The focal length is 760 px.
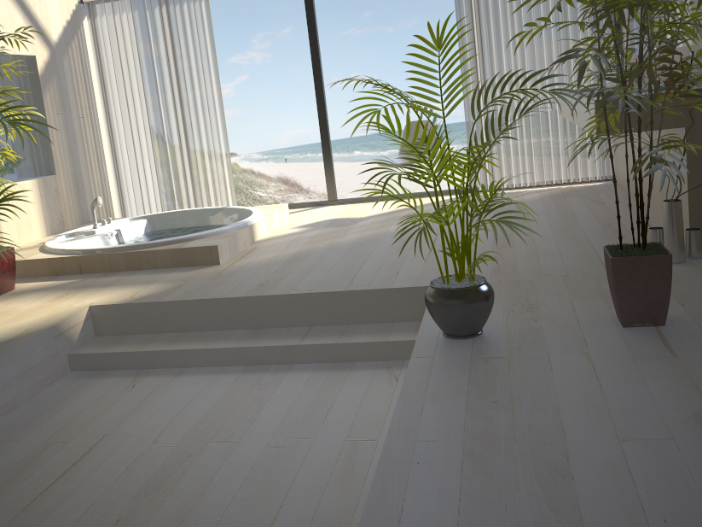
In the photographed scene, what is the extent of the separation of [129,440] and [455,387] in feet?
4.33

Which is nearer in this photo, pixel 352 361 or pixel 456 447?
pixel 456 447

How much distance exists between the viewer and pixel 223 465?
8.66 feet

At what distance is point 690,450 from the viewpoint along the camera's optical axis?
74.3 inches

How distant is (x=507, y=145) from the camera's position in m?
6.22

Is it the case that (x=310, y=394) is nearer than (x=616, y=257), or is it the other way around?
(x=616, y=257)

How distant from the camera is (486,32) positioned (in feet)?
19.9

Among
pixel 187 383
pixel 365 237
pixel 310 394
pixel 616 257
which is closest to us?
pixel 616 257

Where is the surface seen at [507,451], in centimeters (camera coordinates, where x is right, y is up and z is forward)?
(40, -48, 197)

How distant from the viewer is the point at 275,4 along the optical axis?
15.9 metres

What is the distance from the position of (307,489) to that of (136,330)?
6.21 feet

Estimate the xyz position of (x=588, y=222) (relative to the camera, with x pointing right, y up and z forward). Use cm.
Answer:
(146, 25, 469)

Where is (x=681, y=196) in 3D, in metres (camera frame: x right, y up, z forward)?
(1.65, 0.34, 3.85)

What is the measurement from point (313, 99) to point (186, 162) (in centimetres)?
1007

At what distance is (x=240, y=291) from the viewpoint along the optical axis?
12.9 ft

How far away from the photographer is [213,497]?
243 centimetres

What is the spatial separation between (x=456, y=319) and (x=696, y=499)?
1.18 meters

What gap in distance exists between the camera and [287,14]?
52.6 feet

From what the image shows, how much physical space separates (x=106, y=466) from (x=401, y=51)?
1464 centimetres

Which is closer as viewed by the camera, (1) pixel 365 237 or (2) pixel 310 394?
(2) pixel 310 394

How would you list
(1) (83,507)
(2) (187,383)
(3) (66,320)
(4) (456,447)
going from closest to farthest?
1. (4) (456,447)
2. (1) (83,507)
3. (2) (187,383)
4. (3) (66,320)

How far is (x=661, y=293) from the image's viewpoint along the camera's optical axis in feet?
8.88

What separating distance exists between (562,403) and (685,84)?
1.21m
